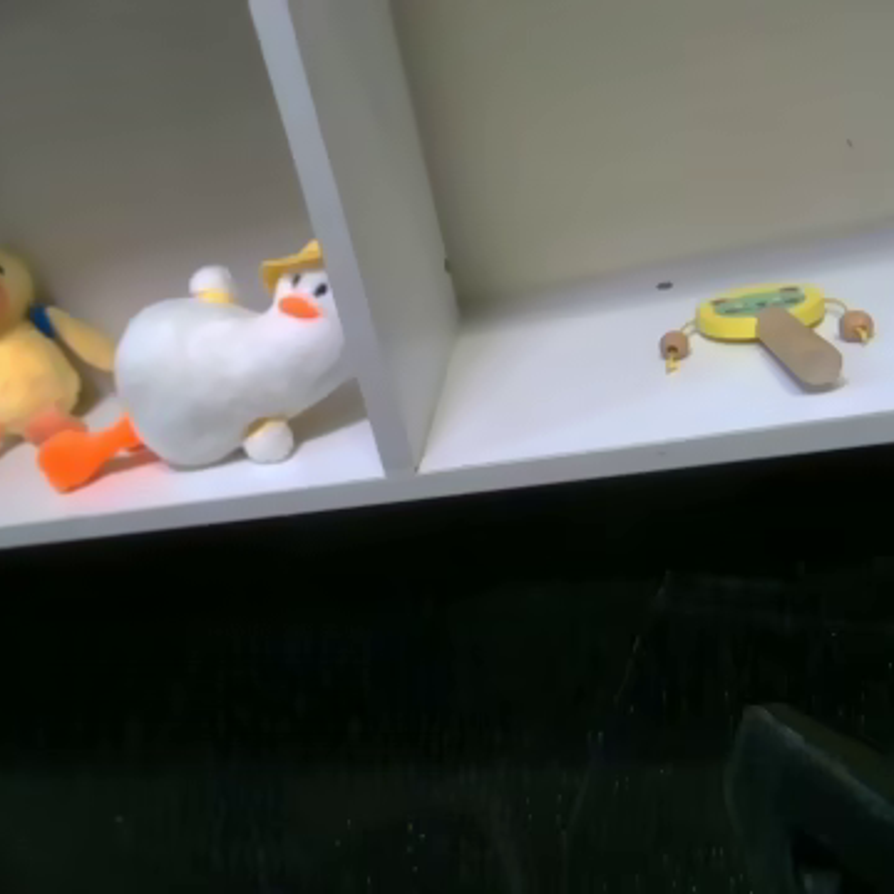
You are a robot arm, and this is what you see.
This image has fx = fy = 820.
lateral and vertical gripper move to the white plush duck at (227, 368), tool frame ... left: 6 centimetres, down: 6 centimetres
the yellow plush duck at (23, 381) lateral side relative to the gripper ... left
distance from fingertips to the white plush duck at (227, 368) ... 26 centimetres
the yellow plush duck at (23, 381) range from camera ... 46 centimetres
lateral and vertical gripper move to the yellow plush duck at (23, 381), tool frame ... left: 20 centimetres, down: 11 centimetres
